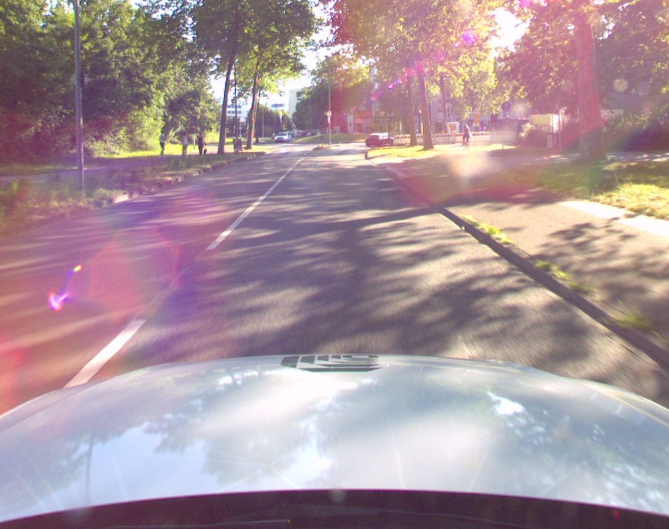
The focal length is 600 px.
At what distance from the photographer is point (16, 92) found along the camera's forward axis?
102 feet

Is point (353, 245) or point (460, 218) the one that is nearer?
point (353, 245)

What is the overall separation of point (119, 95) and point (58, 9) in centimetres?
761

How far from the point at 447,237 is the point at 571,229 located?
188cm

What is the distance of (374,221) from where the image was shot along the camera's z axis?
33.6 feet

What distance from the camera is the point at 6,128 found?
95.8 ft

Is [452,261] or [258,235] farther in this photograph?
[258,235]

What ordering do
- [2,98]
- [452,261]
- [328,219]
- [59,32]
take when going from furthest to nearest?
[59,32], [2,98], [328,219], [452,261]

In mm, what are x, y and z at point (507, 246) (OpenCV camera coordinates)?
(2219, -259, 7880)

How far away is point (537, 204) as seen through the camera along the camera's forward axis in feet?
38.5

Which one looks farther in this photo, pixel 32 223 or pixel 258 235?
pixel 32 223

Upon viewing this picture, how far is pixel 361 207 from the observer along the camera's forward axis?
40.1 feet

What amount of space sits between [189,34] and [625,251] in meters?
33.4

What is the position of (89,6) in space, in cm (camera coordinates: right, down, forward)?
(-2237, -2277, 4995)

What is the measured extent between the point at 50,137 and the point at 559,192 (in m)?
28.3

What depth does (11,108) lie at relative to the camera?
30.4 metres

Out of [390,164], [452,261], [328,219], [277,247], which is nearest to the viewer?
[452,261]

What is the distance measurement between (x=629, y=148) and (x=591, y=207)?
21601 mm

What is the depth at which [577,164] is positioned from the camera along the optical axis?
18.9 metres

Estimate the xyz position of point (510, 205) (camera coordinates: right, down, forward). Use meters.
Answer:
(3.34, -1.13, 11.48)

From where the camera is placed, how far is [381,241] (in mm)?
8349

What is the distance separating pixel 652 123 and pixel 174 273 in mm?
29644

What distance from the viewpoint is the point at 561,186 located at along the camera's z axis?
555 inches
